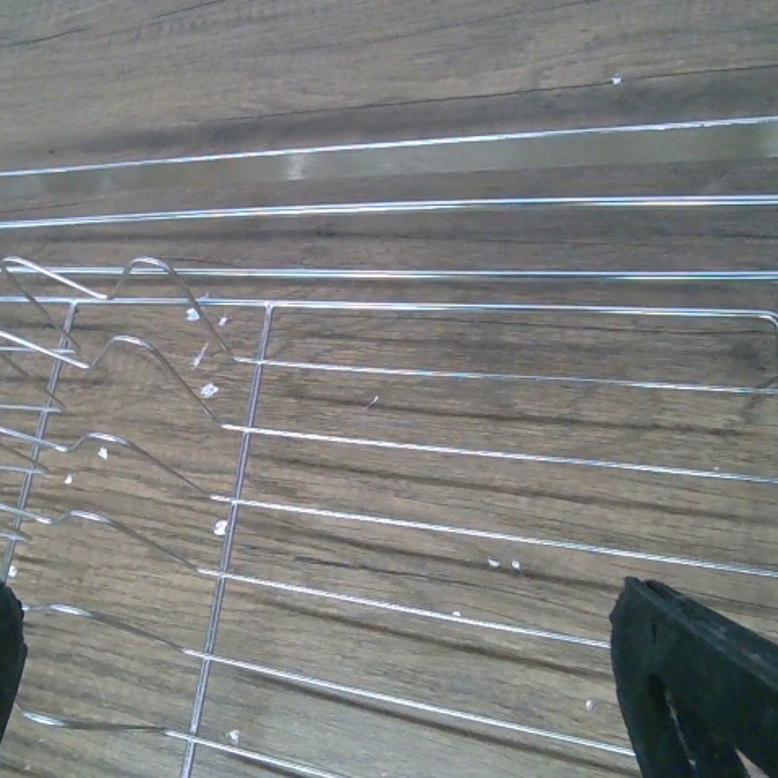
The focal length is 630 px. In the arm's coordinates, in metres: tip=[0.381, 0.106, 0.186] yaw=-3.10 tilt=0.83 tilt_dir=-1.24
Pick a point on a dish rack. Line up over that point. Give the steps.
Dish rack: at (156, 425)
Where the gripper would land: (441, 616)
Offset right in the picture ~ -0.132 m
Offset up in the picture ~ 0.089 m
Picture right, in the arm's axes = (cos(yaw), sin(yaw)) = (cos(-3.10), sin(-3.10)) = (-0.999, -0.042)
Picture up, in the arm's axes = (-sin(yaw), cos(yaw)) = (0.042, -0.999)
Move = offset right * picture right + offset up * picture up = -0.132 * (-0.999, -0.042) + 0.089 * (0.042, -0.999) = (0.136, -0.083) m
Goal = tip + move = (0.381, 0.106) + (0.136, -0.083) = (0.517, 0.023) m
Length of the move = sqrt(0.136**2 + (-0.083)**2) = 0.159 m
Lined up to begin with (within 0.02 m)? 0.159 >= 0.02, so no
